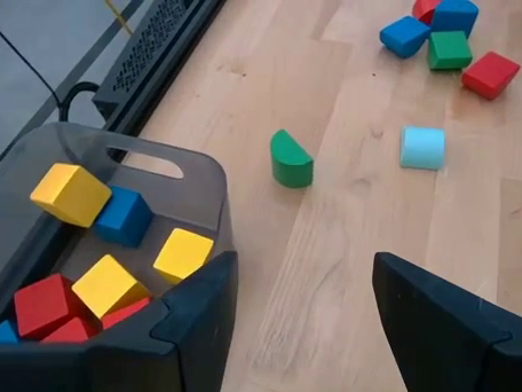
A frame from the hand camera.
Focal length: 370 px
1. What's the hand-relative offset to the cyan block seen at (422, 148), in inches? Use a full sentence.
Along the gripper's own axes, the cyan block seen at (422, 148) is offset from the fingertips by 4.1 inches to the right, 0.1 inches up and 7.3 inches forward.
2. What's the approach distance from the fingertips to the green half-round seen at (292, 159), in inches? Use a full sentence.
Measured along the approach axis, the fingertips are short of the green half-round seen at (292, 159) by 6.6 inches.
3. Camera view: the grey bin seen at (189, 188) left or right of the gripper? Use a full sentence.
To center on the grey bin seen at (189, 188), the arm must translate left.
4. What's the remaining forward stroke to the grey bin seen at (189, 188), in inches? Use a full sentence.
Moving straight along its axis, the tool tip reaches the level of the grey bin seen at (189, 188) after 5.3 inches.
